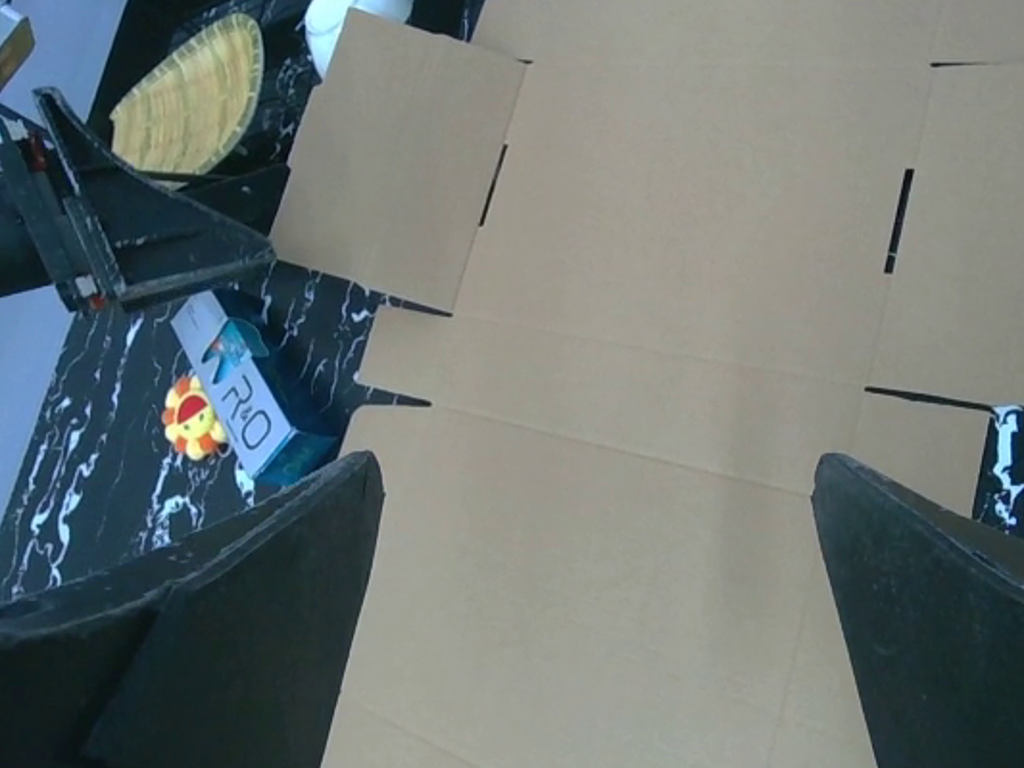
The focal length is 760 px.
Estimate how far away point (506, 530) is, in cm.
43.6
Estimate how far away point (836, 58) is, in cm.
44.1
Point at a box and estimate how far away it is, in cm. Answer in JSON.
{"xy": [281, 440], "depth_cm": 49.7}
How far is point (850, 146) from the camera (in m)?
0.42
